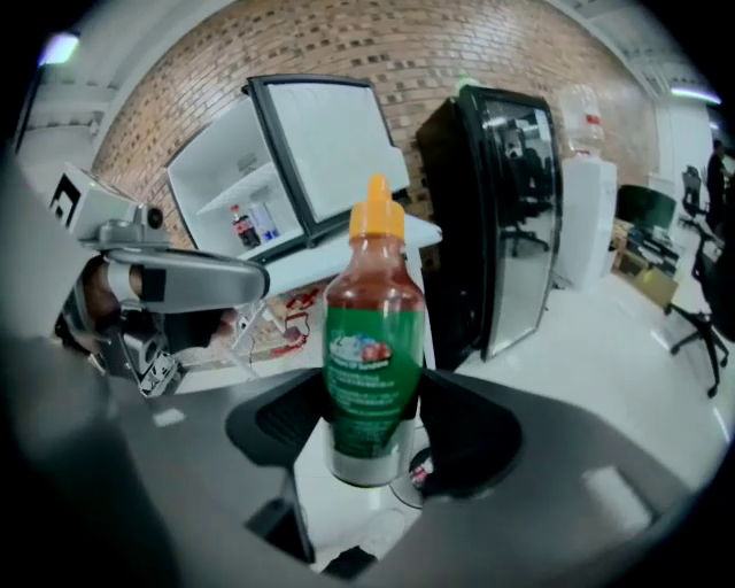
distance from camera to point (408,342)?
I'd estimate 2.9 inches.
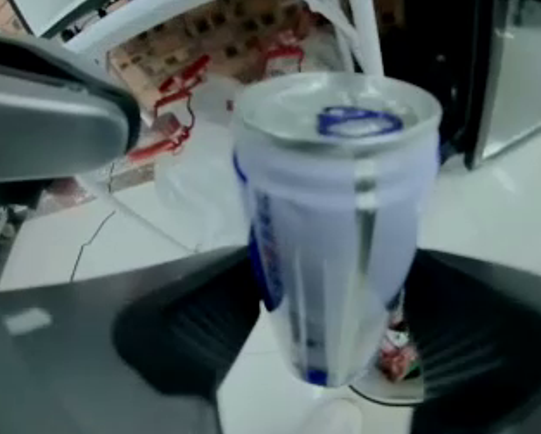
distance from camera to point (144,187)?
I'd estimate 55.7 inches.
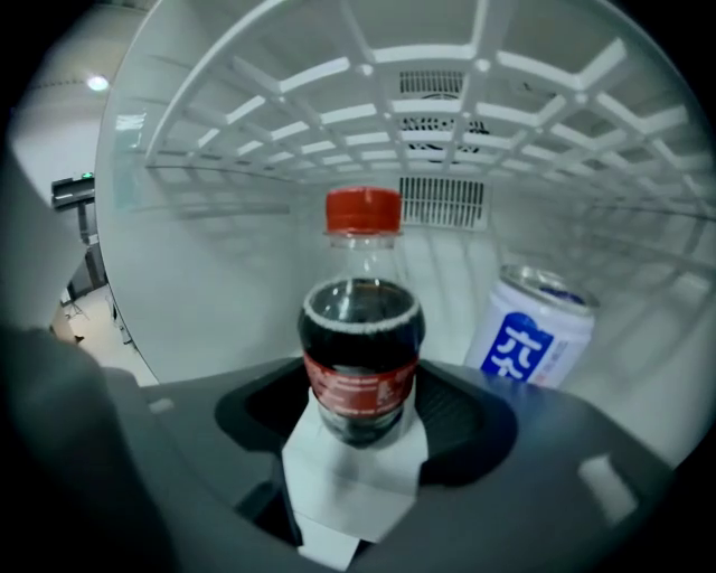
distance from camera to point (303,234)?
I'd estimate 8.2 inches.
